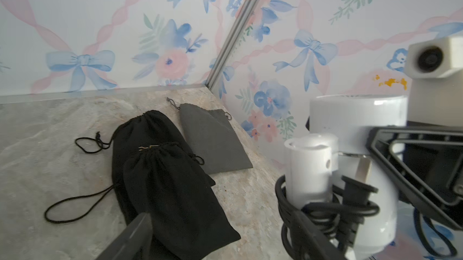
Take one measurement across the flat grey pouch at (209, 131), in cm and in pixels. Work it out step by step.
Real size ≈ 23.0 cm
Endpoints: (198, 106), (227, 172)
Size in the image = sqrt((227 - 198)^2 + (172 - 106)^2) = 72 px
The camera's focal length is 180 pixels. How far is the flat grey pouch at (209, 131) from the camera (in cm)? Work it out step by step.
Depth = focal length * real size / size in the image = 180 * 23.0 / 72 = 57.5 cm
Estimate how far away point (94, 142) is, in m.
0.405
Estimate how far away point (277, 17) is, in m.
0.660
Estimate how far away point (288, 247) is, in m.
0.148
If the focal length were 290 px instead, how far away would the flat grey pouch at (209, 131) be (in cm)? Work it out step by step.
Depth = focal length * real size / size in the image = 290 * 23.0 / 72 = 92.6 cm
